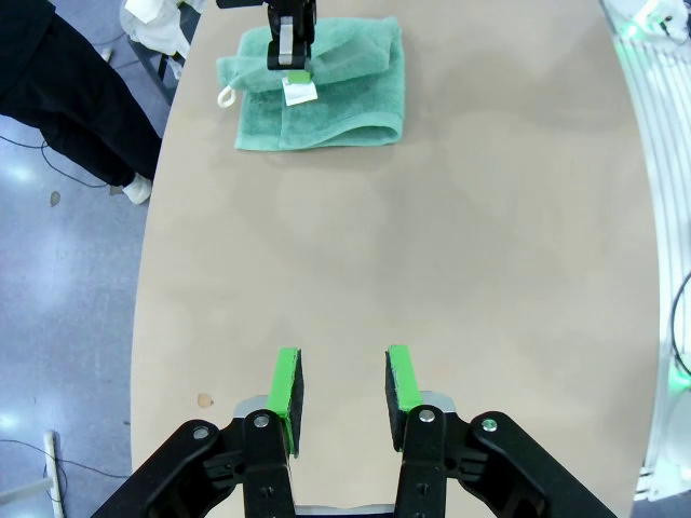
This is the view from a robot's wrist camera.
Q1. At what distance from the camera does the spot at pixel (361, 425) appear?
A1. 36.3 cm

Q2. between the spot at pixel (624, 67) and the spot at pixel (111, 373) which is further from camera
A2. the spot at pixel (111, 373)

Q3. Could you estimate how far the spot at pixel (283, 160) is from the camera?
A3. 41.6 cm

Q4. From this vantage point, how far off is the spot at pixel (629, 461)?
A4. 31.4 cm

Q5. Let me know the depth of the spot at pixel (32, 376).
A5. 141.3 cm

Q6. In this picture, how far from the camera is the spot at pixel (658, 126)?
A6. 50.2 cm

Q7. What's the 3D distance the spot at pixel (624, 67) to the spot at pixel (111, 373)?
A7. 186.3 cm

